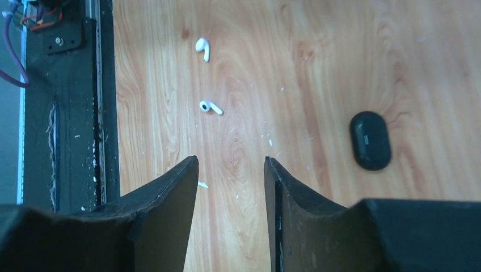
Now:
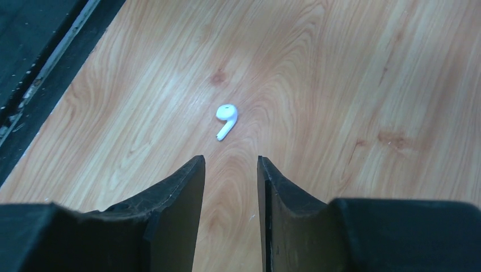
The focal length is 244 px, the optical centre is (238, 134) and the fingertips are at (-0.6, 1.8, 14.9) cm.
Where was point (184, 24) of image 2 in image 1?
[149, 15]
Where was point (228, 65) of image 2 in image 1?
[186, 22]
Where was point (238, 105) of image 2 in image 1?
[204, 36]
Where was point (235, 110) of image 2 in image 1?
[205, 40]
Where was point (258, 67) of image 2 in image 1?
[202, 12]
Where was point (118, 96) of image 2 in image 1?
[142, 79]
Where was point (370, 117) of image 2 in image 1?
out of view
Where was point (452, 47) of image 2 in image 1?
out of view
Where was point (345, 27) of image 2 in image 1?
out of view
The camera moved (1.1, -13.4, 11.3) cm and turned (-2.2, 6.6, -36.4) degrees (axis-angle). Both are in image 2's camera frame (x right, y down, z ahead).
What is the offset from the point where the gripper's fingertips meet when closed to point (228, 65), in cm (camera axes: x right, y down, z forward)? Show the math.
In image 1: (186, 22)
Lens distortion: small
Without the rotation = (186, 22) rotated by (2.2, -6.6, 36.4) degrees = (240, -9)
Parallax in y = -9 - 65 = -74 px
Pixels from centre = -9 - 134 = -143 px
Depth = (focal length × move down - pixels from centre × move ahead) / parallax = (244 × (-13.4) - (-143) × 11.3) / (-74) = (-3269.6 - (-1615.9)) / (-74) = -1653.7 / (-74) = 22.3 cm
Right of the camera = (x - centre x) × depth / focal length = (228 - 238) × 22.3 / 244 = -0.9 cm
Down from the camera = (y - centre y) × depth / focal length = (65 - 134) × 22.3 / 244 = -6.3 cm
From the fingertips = (right, down, depth) - fingertips = (-0.9, -6.3, 22.3) - (-0.6, 1.8, 14.9) = (-0.3, -8.1, 7.4) cm
Between the fingers? no
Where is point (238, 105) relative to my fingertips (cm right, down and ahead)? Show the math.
In image 1: (204, 36)
Lens distortion: small
Without the rotation = (204, 36) rotated by (2.2, -6.6, 36.4) degrees = (246, 15)
Parallax in y = 15 - 105 = -90 px
Pixels from centre = 15 - 134 = -119 px
Depth = (focal length × move down - pixels from centre × move ahead) / parallax = (244 × (-13.4) - (-119) × 11.3) / (-90) = (-3269.6 - (-1344.7)) / (-90) = -1924.9 / (-90) = 21.4 cm
Right of the camera = (x - centre x) × depth / focal length = (238 - 238) × 21.4 / 244 = 0.0 cm
Down from the camera = (y - centre y) × depth / focal length = (105 - 134) × 21.4 / 244 = -2.5 cm
From the fingertips = (right, down, depth) - fingertips = (0.0, -2.5, 21.4) - (-0.6, 1.8, 14.9) = (0.6, -4.3, 6.5) cm
Between the fingers? no
